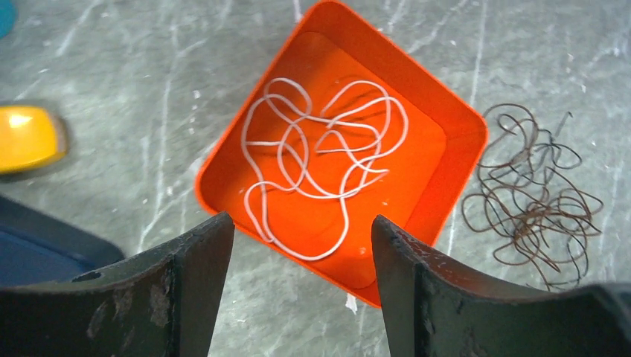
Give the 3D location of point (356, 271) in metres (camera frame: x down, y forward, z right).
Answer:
(0.085, 0.300, 0.039)

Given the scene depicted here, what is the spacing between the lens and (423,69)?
0.840ft

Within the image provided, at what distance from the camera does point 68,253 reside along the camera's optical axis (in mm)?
192

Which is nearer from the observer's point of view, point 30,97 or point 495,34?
point 30,97

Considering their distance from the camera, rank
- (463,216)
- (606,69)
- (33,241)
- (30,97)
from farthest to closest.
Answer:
(606,69) → (463,216) → (30,97) → (33,241)

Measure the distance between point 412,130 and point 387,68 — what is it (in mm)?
68

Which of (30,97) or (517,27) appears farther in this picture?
(517,27)

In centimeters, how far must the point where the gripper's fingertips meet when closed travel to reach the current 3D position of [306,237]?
14.1

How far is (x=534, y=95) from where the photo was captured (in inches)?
14.26

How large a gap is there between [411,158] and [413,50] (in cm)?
10.9

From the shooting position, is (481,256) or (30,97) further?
(481,256)

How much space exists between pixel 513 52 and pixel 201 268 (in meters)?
0.398

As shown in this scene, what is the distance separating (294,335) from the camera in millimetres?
286

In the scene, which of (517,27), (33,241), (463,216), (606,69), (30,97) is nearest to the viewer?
(33,241)

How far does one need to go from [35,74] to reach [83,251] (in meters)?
0.141

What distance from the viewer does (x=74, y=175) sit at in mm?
241

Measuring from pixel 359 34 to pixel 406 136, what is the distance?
108mm

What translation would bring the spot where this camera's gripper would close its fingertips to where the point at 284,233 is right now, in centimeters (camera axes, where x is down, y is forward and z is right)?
(2.9, 13.2, -2.0)

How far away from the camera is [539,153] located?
36.4 cm

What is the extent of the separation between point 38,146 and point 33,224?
0.176 feet

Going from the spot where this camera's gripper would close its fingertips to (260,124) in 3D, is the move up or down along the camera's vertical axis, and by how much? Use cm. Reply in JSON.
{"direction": "up", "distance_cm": 6.5}

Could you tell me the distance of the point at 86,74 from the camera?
0.801 ft

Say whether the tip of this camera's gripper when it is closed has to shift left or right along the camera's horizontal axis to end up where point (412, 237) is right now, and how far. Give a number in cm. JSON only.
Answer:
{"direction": "right", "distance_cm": 3.9}

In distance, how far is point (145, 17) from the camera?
25.6 centimetres

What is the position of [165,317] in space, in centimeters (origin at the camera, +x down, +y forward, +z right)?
(3.5, 8.1, -3.8)

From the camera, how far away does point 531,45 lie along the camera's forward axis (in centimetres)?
36.2

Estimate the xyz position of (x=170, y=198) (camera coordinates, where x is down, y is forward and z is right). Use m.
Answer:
(0.014, 0.259, -0.117)
